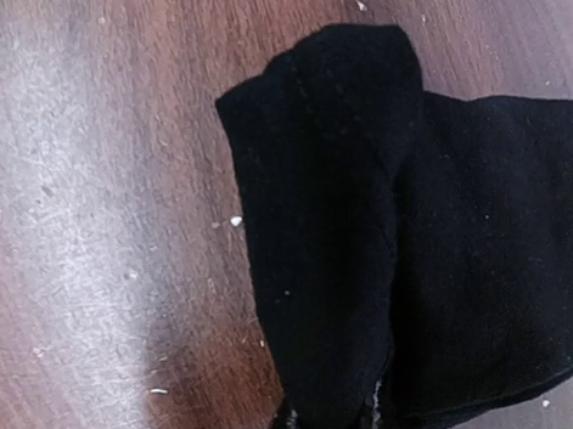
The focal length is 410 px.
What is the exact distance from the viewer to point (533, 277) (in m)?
0.100

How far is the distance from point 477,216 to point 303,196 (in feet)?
0.157

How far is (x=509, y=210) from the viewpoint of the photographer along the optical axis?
100 millimetres

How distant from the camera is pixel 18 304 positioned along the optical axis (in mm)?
92

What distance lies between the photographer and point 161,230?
3.82 inches

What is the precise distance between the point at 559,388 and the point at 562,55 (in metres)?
0.124

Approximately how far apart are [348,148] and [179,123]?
0.042 metres

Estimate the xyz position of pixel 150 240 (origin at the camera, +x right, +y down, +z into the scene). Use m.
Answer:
(-0.033, 0.006, 0.097)

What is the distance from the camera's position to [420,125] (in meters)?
0.095

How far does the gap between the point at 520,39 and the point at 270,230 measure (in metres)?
0.102

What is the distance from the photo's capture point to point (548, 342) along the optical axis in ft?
0.327

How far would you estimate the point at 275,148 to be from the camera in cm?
8.7

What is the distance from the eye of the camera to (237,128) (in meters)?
0.093

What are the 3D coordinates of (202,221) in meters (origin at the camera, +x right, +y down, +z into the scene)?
(-0.020, 0.002, 0.098)

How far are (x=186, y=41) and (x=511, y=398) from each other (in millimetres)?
140

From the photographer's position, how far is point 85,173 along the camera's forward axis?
9.3cm

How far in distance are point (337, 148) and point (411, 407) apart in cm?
6.8

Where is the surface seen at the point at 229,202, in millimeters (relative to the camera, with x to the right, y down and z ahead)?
(-14, -3, 99)
